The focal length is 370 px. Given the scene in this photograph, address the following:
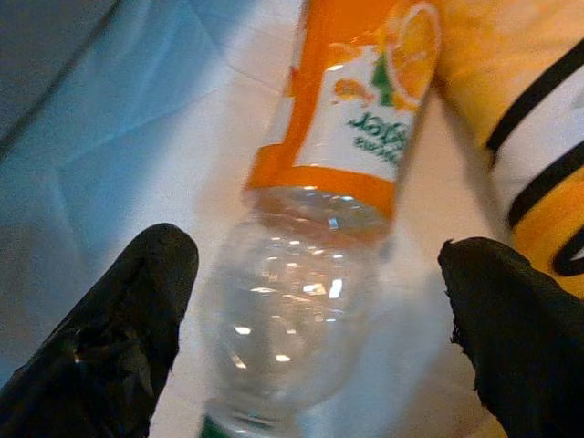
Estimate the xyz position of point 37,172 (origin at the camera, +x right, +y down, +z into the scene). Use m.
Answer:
(-0.112, -0.019, 0.162)

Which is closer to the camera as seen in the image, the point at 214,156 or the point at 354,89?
the point at 354,89

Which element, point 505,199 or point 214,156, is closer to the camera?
point 505,199

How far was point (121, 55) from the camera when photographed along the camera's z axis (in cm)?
17.8

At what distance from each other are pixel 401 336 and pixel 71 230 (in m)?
0.139

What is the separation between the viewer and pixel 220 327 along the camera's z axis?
13.2 cm

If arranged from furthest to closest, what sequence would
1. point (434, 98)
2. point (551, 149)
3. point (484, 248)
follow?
point (434, 98) > point (551, 149) > point (484, 248)

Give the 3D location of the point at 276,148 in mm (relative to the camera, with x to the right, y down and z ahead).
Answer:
(-6, -23, 127)

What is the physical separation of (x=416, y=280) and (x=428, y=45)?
0.280 ft

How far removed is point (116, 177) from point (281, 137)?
0.082m

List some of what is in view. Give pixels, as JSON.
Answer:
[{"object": "empty clear bottle", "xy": [315, 237]}]

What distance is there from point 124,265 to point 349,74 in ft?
0.297

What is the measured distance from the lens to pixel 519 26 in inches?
4.55

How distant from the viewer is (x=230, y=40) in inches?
7.05

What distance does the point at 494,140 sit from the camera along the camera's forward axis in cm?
12.2

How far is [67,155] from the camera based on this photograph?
16.5 centimetres

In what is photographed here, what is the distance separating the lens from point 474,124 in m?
0.130

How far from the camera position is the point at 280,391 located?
128mm
